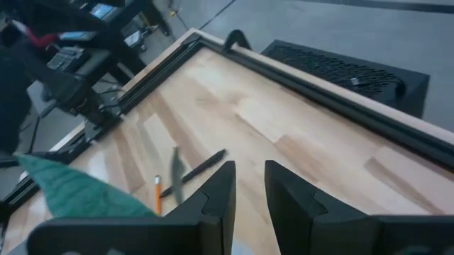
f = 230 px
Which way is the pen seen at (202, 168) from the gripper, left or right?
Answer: left
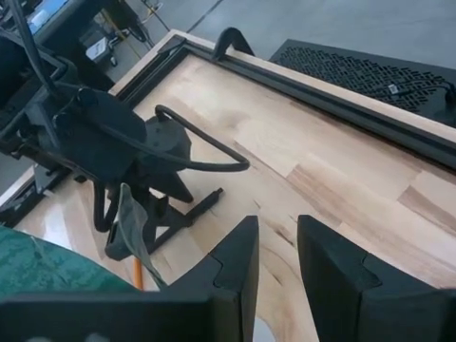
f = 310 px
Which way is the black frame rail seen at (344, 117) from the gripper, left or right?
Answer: right
